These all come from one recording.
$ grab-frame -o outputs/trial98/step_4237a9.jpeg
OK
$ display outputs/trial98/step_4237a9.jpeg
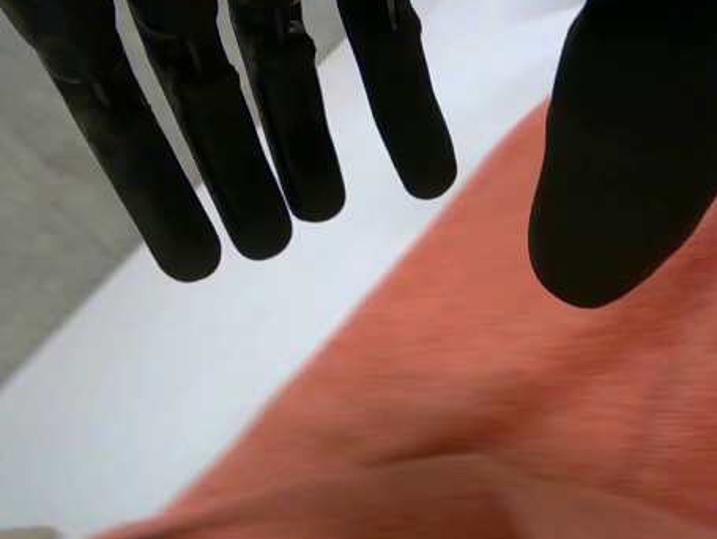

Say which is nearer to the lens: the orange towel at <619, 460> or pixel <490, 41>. orange towel at <619, 460>
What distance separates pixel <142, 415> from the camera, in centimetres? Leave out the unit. 38.2
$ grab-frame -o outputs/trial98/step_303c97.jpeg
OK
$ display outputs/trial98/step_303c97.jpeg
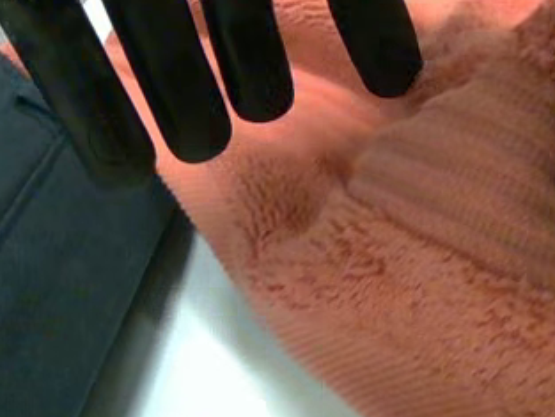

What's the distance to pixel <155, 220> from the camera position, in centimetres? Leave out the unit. 20.7
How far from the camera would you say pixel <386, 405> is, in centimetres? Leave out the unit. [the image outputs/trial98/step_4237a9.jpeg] 26.1
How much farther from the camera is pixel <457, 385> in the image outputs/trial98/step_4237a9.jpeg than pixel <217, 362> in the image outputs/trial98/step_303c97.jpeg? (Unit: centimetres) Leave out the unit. 5.4
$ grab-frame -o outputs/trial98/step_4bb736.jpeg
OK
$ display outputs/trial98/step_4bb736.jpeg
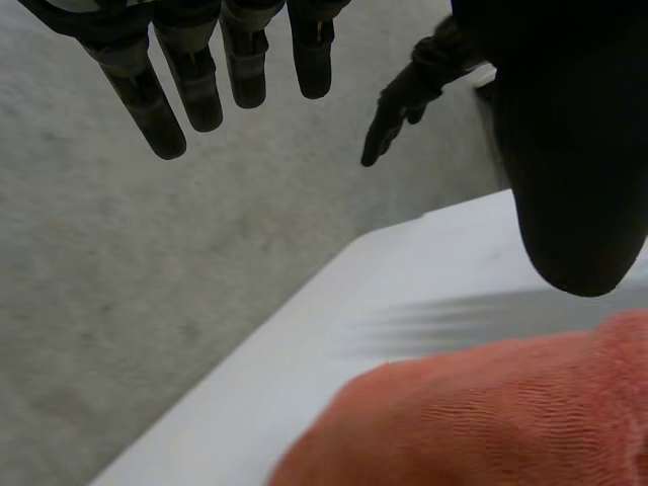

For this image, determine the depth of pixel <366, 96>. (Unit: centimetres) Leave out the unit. 103.9
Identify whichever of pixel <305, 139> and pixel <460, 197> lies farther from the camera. pixel <460, 197>
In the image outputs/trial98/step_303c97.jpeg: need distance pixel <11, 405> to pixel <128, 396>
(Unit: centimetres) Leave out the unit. 3.5
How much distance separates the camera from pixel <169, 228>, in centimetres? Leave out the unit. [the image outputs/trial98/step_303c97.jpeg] 22.6
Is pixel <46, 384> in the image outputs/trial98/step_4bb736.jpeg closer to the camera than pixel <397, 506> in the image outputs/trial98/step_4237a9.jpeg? No.
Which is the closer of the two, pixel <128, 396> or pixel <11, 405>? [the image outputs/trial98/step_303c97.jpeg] pixel <11, 405>
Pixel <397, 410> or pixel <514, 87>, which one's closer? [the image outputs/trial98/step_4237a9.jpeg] pixel <397, 410>
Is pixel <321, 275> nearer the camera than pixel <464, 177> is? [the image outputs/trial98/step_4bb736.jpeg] Yes.
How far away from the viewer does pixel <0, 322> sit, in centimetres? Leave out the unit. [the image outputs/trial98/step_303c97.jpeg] 17.3
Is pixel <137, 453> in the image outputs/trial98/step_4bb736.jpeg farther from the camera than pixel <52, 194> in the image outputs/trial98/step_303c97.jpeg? Yes.
